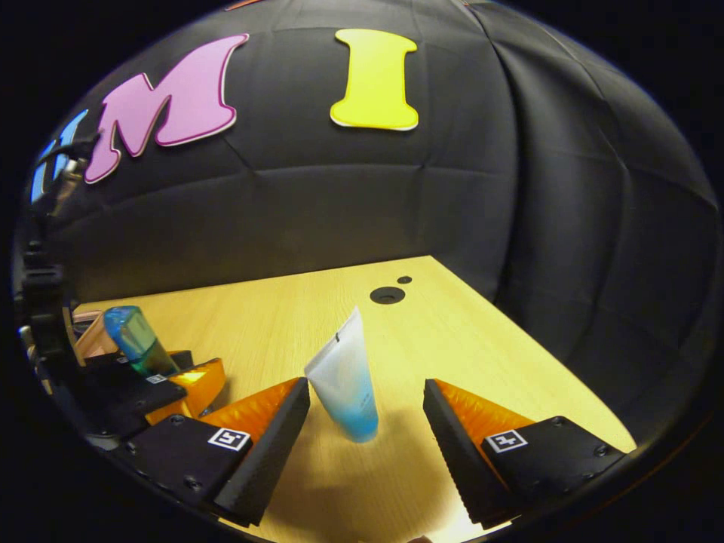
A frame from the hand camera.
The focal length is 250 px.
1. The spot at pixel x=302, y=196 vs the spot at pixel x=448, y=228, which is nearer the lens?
The spot at pixel x=302, y=196.
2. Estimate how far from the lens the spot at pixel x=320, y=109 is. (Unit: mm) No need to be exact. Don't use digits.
Three hundred seven millimetres.
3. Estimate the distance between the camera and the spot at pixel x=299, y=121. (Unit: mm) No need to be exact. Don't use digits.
Three hundred ten millimetres.
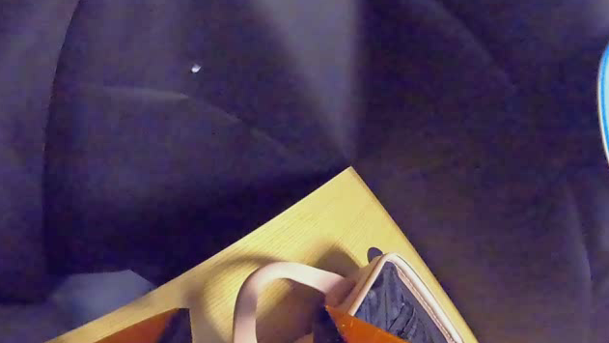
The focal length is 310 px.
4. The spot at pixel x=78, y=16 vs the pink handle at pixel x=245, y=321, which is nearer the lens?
The pink handle at pixel x=245, y=321.
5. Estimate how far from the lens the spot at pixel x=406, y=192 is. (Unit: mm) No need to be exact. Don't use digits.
Four hundred sixty-six millimetres.
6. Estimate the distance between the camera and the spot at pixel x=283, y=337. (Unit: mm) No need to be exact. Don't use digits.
Two hundred eleven millimetres.
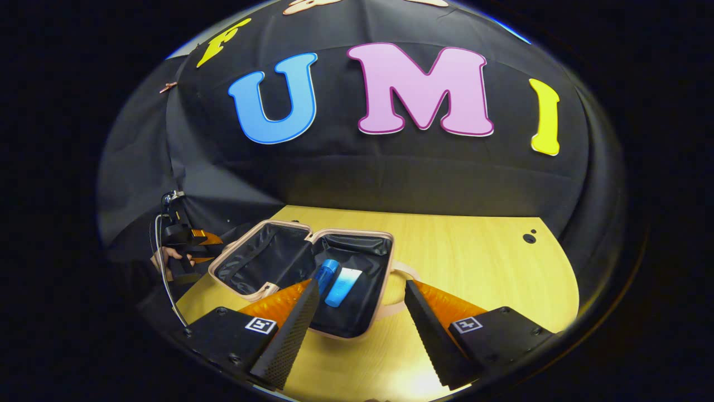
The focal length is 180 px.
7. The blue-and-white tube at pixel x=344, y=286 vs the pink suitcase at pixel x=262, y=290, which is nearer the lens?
The pink suitcase.
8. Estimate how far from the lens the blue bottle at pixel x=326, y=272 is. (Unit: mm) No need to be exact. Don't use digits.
Three hundred ninety-five millimetres.
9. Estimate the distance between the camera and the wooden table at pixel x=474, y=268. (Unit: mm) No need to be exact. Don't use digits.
Three hundred sixty-six millimetres.
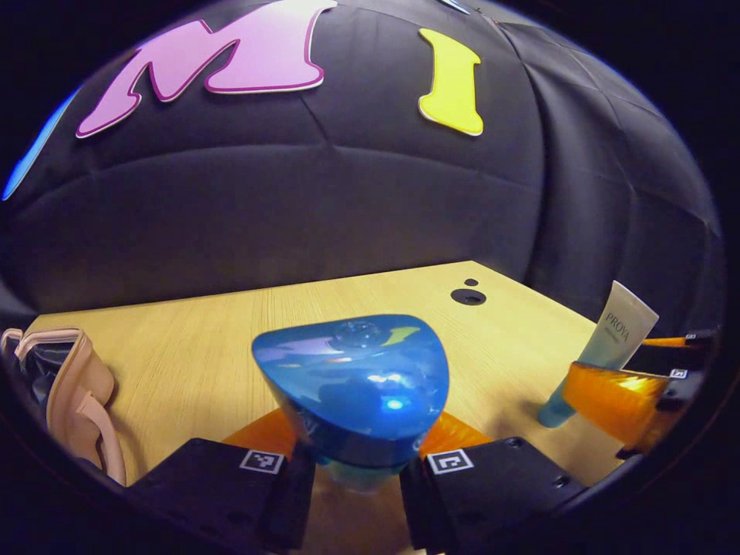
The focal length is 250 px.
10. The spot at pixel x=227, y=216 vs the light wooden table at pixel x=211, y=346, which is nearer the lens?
The light wooden table at pixel x=211, y=346.
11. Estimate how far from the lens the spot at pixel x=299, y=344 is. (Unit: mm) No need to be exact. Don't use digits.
Sixty-eight millimetres.
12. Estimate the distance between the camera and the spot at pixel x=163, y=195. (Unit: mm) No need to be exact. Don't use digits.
Two hundred nineteen millimetres.
